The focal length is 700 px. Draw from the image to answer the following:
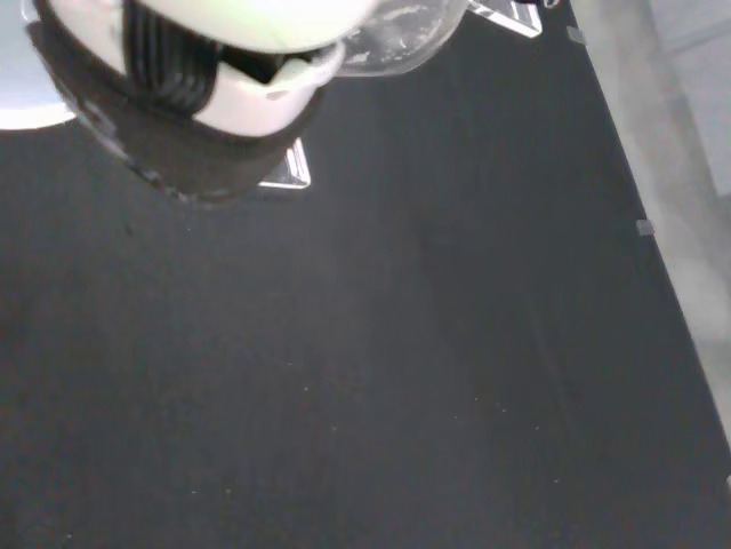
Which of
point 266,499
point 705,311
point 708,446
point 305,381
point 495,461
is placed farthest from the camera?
point 705,311

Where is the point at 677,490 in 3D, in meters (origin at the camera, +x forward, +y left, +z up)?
(0.647, -0.284, -0.197)

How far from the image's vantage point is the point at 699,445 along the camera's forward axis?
0.707 m

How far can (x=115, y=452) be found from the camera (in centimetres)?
29.6

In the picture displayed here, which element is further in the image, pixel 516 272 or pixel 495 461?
pixel 516 272

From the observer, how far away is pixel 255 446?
0.344 metres

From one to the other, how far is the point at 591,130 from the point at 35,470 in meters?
0.645

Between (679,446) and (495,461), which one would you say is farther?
(679,446)

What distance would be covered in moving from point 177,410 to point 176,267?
0.070 meters

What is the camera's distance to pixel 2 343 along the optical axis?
0.911ft

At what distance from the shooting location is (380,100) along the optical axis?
1.649ft

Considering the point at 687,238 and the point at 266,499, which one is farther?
the point at 687,238

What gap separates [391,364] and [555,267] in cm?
24.3

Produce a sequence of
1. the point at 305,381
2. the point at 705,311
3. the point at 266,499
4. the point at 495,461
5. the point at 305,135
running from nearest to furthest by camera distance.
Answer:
the point at 266,499 < the point at 305,381 < the point at 305,135 < the point at 495,461 < the point at 705,311

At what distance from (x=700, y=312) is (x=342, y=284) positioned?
0.761 meters

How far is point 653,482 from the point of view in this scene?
62.0 cm

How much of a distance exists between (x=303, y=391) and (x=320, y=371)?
1.8 cm

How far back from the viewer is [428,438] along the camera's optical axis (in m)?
0.433

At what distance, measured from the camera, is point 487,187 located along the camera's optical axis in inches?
22.45

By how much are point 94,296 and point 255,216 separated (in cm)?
10.6

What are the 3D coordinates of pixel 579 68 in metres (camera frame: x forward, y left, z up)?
(0.780, -0.234, 0.231)

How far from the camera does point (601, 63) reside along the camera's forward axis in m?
1.027

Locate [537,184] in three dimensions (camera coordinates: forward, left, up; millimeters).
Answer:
(631, -152, 82)
